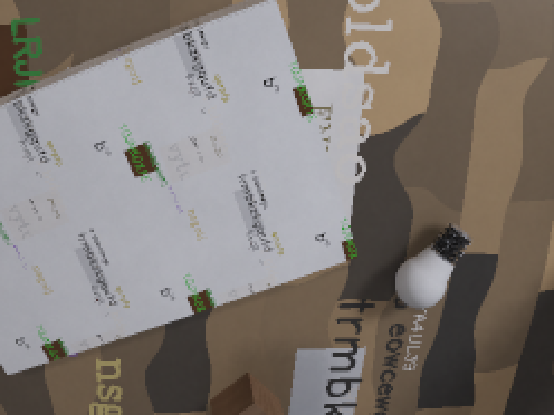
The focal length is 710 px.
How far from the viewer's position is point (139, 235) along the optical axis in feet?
1.048

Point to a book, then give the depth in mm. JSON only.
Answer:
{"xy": [130, 188], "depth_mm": 310}

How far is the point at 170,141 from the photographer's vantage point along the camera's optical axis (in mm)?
305

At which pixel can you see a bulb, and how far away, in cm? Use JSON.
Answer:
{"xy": [432, 268], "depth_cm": 35.5}

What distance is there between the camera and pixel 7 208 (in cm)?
30.4

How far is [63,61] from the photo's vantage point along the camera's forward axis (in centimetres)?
30.9

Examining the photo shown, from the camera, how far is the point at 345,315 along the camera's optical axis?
0.385 m

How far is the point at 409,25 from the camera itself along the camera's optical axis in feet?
1.079

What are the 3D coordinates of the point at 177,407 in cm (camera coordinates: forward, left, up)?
(39.2, 5.5, -11.5)

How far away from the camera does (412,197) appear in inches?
14.31

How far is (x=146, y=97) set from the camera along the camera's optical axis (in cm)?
29.6
